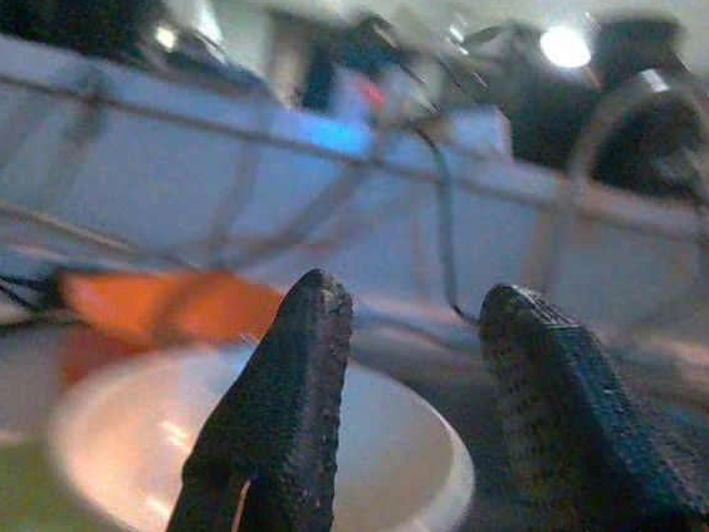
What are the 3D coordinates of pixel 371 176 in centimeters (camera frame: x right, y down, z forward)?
(2.0, -10.4, 59.0)

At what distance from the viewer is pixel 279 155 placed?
569mm

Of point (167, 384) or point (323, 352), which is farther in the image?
point (167, 384)

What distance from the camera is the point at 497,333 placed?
0.092 metres

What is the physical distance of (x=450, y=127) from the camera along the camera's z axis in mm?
586

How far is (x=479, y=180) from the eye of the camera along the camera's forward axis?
59.2cm

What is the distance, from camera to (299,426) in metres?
0.063

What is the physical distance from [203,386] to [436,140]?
418 millimetres

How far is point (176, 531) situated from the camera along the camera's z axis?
58 millimetres

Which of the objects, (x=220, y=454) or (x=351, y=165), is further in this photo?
(x=351, y=165)

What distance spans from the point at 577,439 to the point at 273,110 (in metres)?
0.534

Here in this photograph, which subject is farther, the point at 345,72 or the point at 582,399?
the point at 345,72

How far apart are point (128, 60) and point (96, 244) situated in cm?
19.6

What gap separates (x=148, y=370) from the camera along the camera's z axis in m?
0.256

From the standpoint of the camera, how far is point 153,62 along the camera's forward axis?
0.532 metres

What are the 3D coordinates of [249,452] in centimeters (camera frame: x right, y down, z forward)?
(-1.3, 2.2, 6.1)

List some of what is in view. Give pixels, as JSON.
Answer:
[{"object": "orange dish", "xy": [170, 308]}, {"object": "white bowl", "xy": [382, 454]}]
